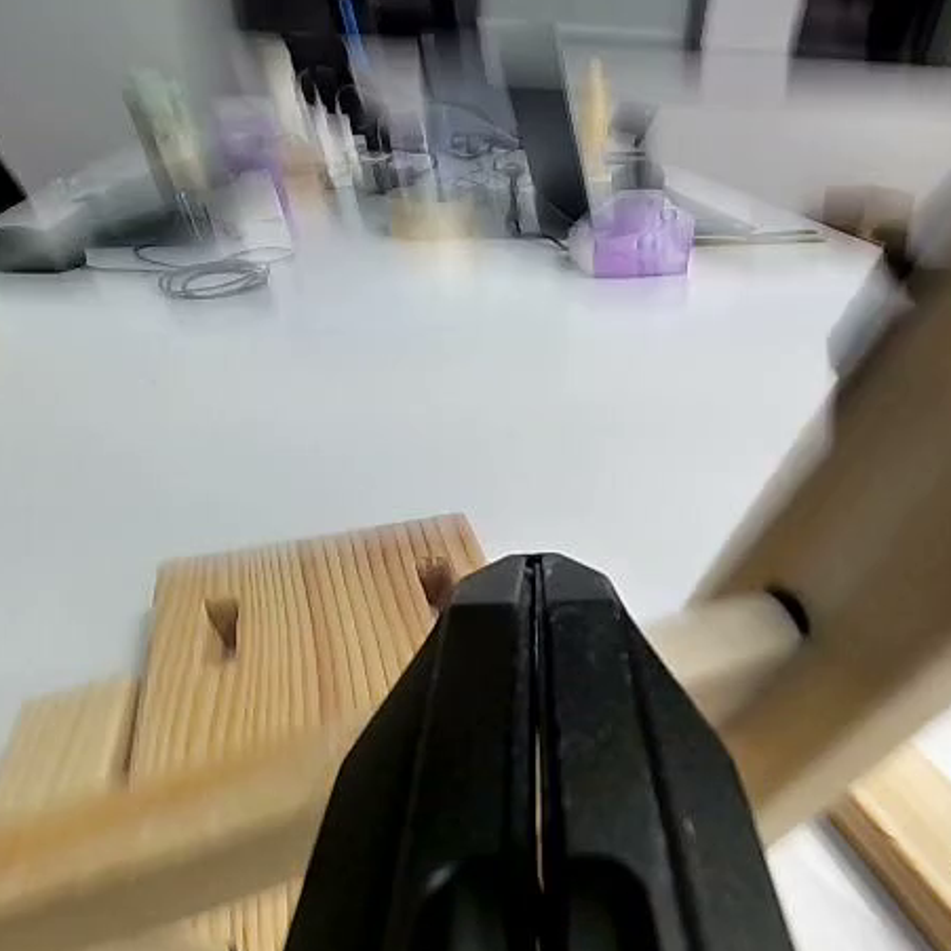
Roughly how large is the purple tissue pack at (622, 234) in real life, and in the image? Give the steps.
Actual size ≈ 13.5 cm
Edges: (570, 234), (692, 234)
Size in the image = 692 - 570 = 122 px
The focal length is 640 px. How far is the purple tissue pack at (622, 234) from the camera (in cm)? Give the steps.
Depth = focal length · actual size / size in the image = 640 · 13.5 / 122 = 70.8 cm
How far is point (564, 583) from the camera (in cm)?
8.8
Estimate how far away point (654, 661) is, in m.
0.071
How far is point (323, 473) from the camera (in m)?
0.372
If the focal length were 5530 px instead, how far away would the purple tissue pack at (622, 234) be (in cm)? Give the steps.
Depth = focal length · actual size / size in the image = 5530 · 13.5 / 122 = 611.9 cm
